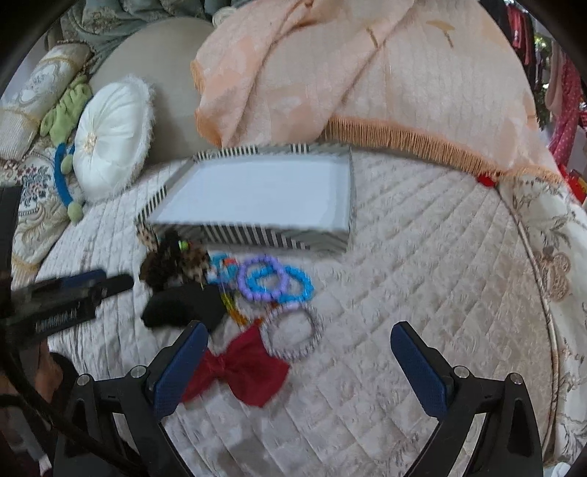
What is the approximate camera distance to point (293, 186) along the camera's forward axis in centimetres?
35.5

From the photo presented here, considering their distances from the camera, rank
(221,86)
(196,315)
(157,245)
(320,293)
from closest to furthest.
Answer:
(196,315)
(320,293)
(157,245)
(221,86)

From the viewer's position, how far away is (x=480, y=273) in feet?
0.730

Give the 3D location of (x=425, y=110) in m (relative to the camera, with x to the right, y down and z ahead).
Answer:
(0.249, -0.285, 0.309)

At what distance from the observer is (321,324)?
8.20 inches

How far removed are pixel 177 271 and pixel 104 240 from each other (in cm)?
28.9

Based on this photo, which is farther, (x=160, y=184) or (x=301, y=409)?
(x=160, y=184)

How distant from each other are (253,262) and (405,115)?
1.261ft

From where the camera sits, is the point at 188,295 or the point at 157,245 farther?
the point at 157,245

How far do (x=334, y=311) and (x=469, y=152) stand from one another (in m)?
0.458

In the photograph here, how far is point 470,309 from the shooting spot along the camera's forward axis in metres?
0.196

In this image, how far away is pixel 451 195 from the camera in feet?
1.046

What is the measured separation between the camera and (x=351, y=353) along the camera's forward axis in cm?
19.2

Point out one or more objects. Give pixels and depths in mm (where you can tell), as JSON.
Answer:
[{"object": "red bow", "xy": [239, 371], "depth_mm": 165}, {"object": "striped tray", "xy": [257, 237], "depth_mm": 263}, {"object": "quilted bed", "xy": [422, 294], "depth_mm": 220}, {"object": "silver bracelet", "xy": [294, 336]}]

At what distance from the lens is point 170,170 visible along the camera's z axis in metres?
0.506

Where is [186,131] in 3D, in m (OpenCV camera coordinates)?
(-0.301, -0.356, 0.505)

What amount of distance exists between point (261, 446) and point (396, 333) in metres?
0.149

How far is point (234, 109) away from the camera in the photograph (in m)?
0.396
